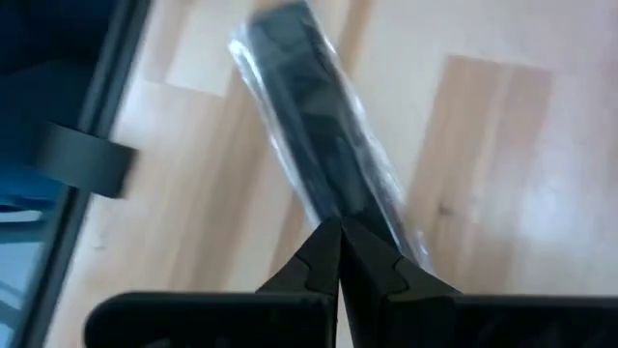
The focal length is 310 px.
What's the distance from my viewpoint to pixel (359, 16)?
Around 128 mm.
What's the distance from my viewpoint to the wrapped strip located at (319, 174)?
Around 121 mm.
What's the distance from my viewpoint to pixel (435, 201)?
Around 115 mm.
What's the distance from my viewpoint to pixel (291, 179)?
Around 128 mm.
